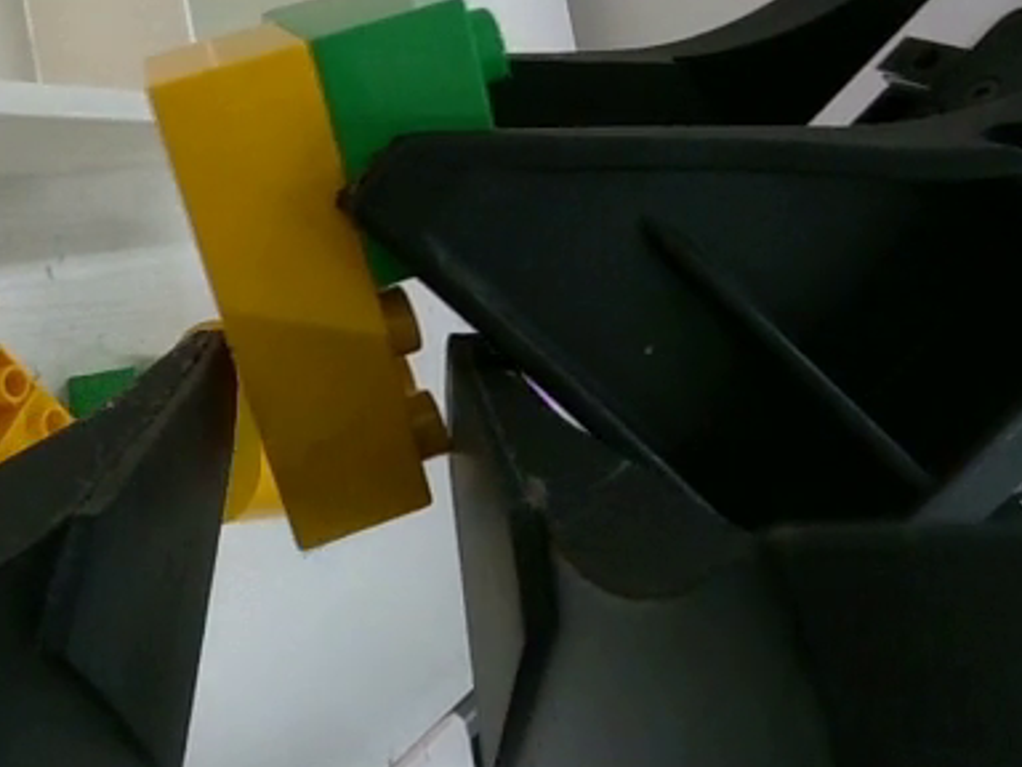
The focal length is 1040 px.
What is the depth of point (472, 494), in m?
0.12
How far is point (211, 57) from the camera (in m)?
0.13
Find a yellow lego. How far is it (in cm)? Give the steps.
Position in the image: (320, 344)
Endpoints: (220, 306), (364, 258)
Size in pixels = √((364 − 220)² + (306 − 258)²) = 152 px
Physical size ≈ 1.9 cm
Distance = focal length × physical size / size in pixels = 1040 × 1.9 / 152 = 13.0 cm
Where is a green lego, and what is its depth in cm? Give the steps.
Position in the image: (408, 59)
Endpoints: (324, 90), (497, 26)
Size in pixels = √((497 − 324)² + (90 − 26)²) = 184 px
Physical size ≈ 2.4 cm
Distance = focal length × physical size / size in pixels = 1040 × 2.4 / 184 = 13.6 cm
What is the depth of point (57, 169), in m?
0.32
